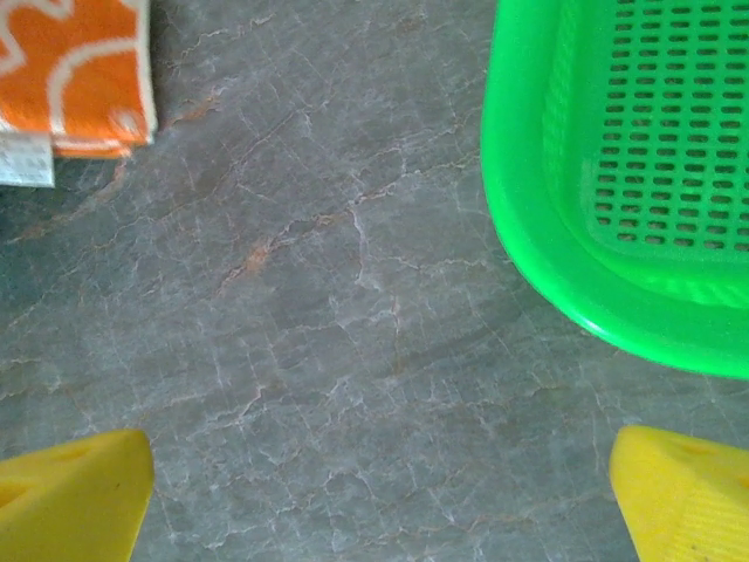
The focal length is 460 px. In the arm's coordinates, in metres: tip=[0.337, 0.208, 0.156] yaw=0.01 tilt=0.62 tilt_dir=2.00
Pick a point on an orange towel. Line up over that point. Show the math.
Orange towel: at (69, 70)
Going straight down, the gripper lands at: (458, 376)
Offset right in the image: about -0.208 m
Offset up in the image: about 0.166 m
Image right, in the arm's axes = (cos(yaw), sin(yaw)) = (cos(0.01), sin(0.01)) = (1.000, 0.010)
Image up, in the arm's axes = (-sin(yaw), cos(yaw)) = (-0.010, 1.000)
Move = offset right * image right + offset up * image up = -0.208 * (1.000, 0.010) + 0.166 * (-0.010, 1.000) = (-0.210, 0.164) m
New position = tip + move = (0.337, 0.208) + (-0.210, 0.164) = (0.127, 0.372) m
Length of the move = sqrt((-0.210)^2 + 0.164^2) = 0.266 m
Lined up to begin with (within 0.02 m)? 0.266 >= 0.02, so no
